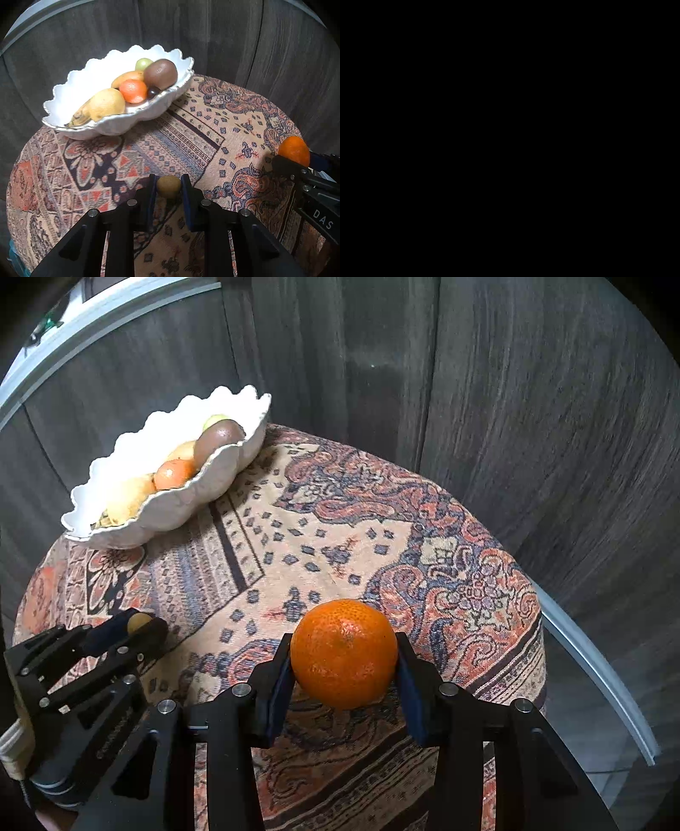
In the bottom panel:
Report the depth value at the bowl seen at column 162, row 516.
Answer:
17.1 centimetres
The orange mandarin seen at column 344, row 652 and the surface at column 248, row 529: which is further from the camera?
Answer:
the surface at column 248, row 529
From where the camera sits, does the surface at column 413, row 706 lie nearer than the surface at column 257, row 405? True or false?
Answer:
true
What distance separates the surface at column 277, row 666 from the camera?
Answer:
9.0 centimetres
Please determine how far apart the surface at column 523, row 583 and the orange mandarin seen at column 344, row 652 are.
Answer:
15.7 centimetres
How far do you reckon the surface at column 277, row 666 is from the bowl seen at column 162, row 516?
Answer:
16.5 centimetres
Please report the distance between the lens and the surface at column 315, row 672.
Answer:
8.8 centimetres
